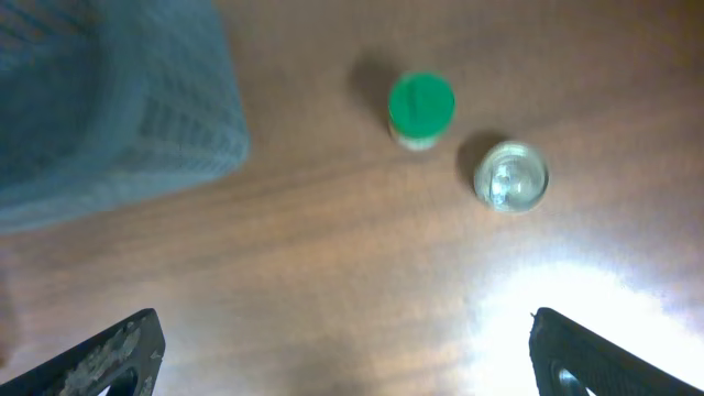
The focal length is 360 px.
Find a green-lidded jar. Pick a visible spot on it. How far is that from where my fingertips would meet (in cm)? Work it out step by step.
Where the fingertips would meet: pixel (348, 328), depth ≈ 9.5 cm
Green-lidded jar: pixel (421, 98), depth ≈ 35.9 cm
Ahead = object depth - fingertip depth = 35.9 - 9.5 = 26.4 cm
Right of the fingertips ≈ 7.4 cm
Down from the fingertips ≈ -13.4 cm
Straight-line distance = √(ahead² + right² + down²) = √(26.4² + 7.4² + (-13.4)²) = 30.5 cm
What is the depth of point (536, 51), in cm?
42.8
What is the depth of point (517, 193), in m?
0.398
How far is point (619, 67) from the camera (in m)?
0.416
